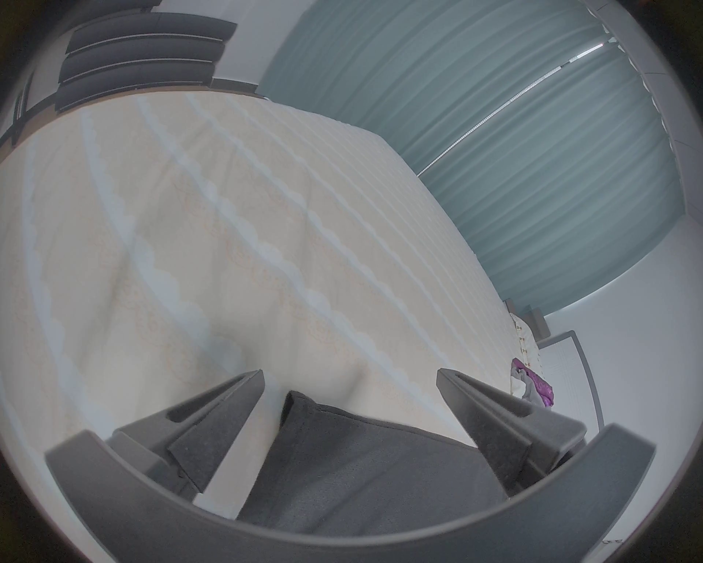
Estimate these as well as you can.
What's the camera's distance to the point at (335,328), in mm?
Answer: Roughly 151 millimetres.
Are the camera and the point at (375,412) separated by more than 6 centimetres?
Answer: Yes.
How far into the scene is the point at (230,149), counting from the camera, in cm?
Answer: Roughly 16.3 centimetres.
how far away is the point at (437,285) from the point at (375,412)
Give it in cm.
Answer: Roughly 27.2 centimetres.
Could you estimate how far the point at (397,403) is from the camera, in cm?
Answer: Roughly 15.4 centimetres.
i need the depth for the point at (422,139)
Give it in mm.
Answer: Roughly 1021 millimetres.
